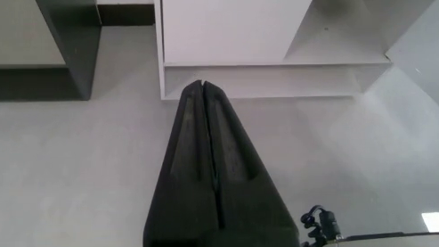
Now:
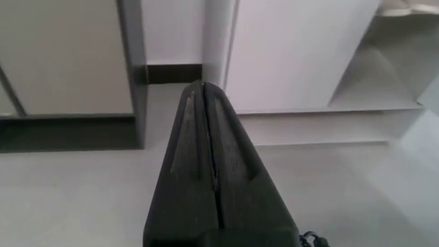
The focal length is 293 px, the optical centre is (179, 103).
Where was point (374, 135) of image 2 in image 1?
[337, 89]
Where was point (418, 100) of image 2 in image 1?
[386, 53]
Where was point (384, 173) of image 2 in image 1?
[340, 130]
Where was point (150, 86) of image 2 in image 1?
[103, 28]
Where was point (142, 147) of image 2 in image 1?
[87, 98]
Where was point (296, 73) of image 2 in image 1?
[244, 22]
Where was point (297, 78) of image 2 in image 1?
[247, 28]
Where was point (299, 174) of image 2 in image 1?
[251, 129]
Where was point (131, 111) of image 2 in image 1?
[62, 62]
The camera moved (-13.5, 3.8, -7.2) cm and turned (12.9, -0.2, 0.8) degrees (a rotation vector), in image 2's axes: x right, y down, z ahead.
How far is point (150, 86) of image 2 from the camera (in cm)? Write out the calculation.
Match in image 1: (103, 28)
Lens distortion: small
With the camera's turn undone = (103, 28) rotated by (-12.9, 0.2, -0.8) degrees = (106, 97)
Disparity in x = 106 − 150 = -44 px
Pixels from centre = 106 − 179 = -73 px
Depth = (focal length × move right − pixels from centre × move ahead) / disparity = (293 × (-13.5) − (-73) × (-7.2)) / (-44) = (-3955.5 − 525.6) / (-44) = -4481.1 / (-44) = 101.8 cm
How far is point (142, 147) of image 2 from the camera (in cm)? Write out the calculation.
Match in image 1: (87, 98)
Lens distortion: small
With the camera's turn undone = (87, 98) rotated by (-12.9, 0.2, -0.8) degrees = (86, 166)
Disparity in x = 86 − 142 = -56 px
Pixels from centre = 86 − 179 = -93 px
Depth = (focal length × move right − pixels from centre × move ahead) / disparity = (293 × (-13.5) − (-93) × (-7.2)) / (-56) = (-3955.5 − 669.6) / (-56) = -4625.1 / (-56) = 82.6 cm
